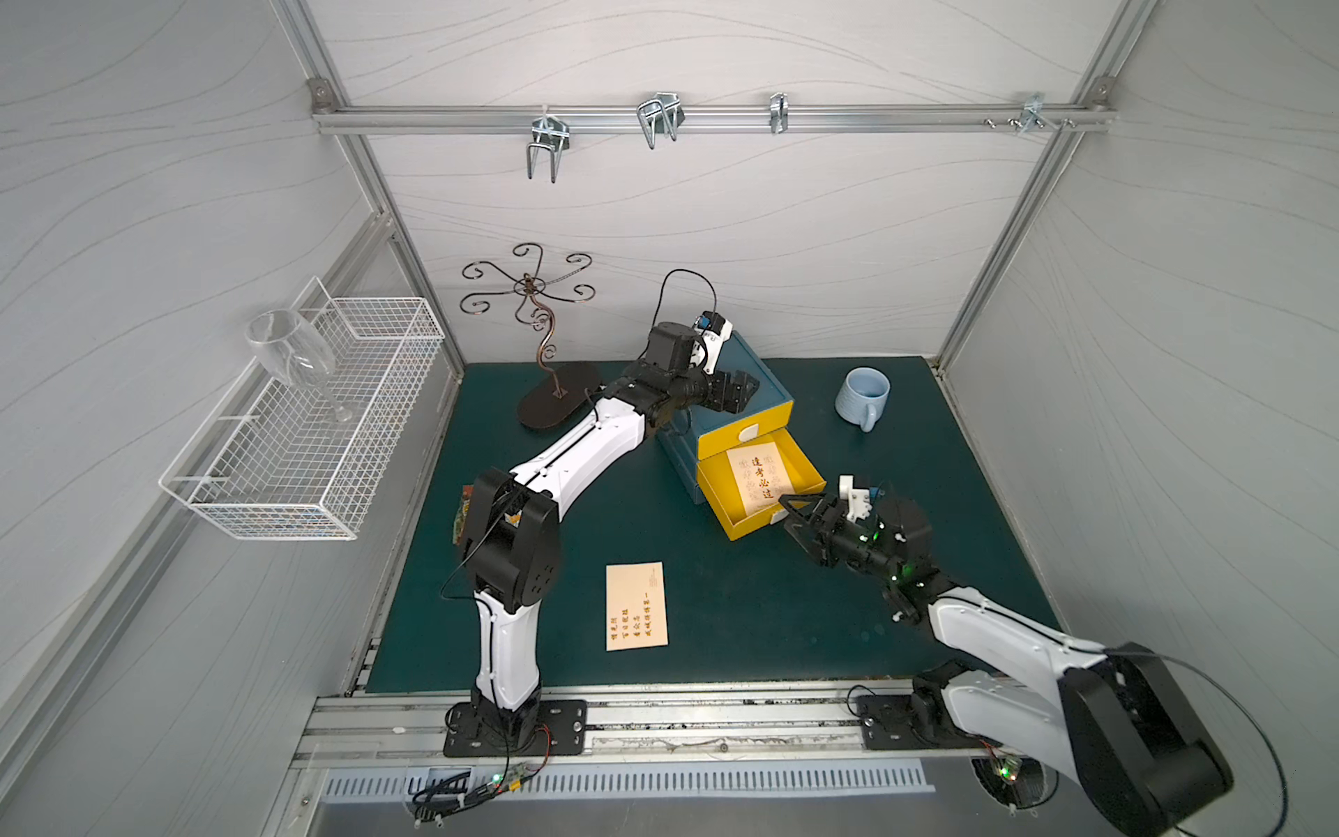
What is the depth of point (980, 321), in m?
1.14
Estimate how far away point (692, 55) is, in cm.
77.7
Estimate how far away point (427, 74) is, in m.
0.79
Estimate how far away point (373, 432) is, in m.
0.64
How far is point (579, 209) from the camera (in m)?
0.97
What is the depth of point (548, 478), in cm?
53.1
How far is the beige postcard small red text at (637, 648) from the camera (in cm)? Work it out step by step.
Opposite edges: (607, 651), (667, 644)
True size ~ 9.8 cm
Size in the image = sqrt((667 - 607)**2 + (651 - 644)**2) = 60 px
Focal length ~ 510 px
Depth = focal length * true size / size in the image = 510 * 9.8 / 60 = 83.3 cm
